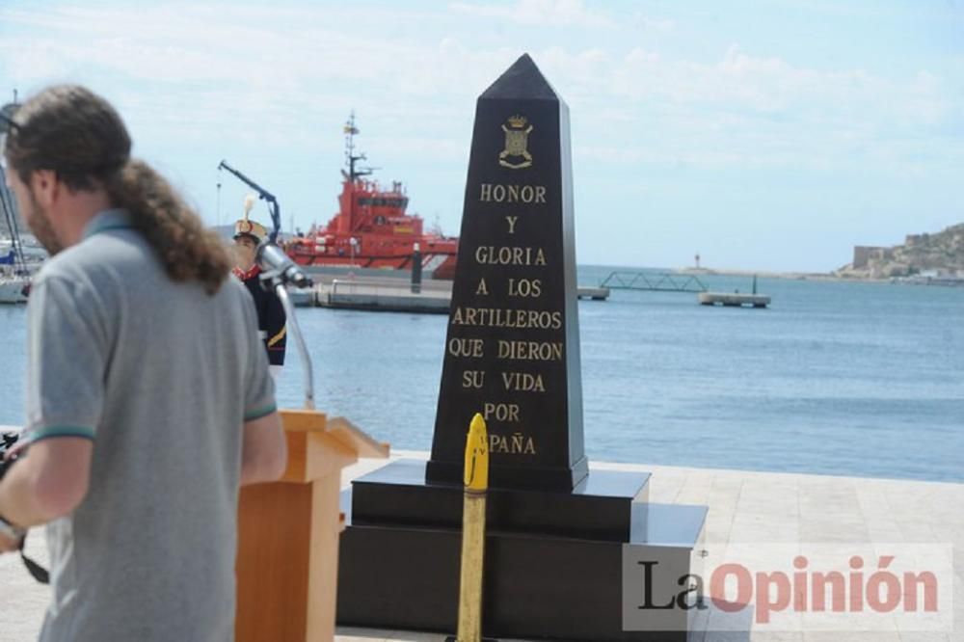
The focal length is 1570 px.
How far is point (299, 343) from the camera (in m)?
3.494
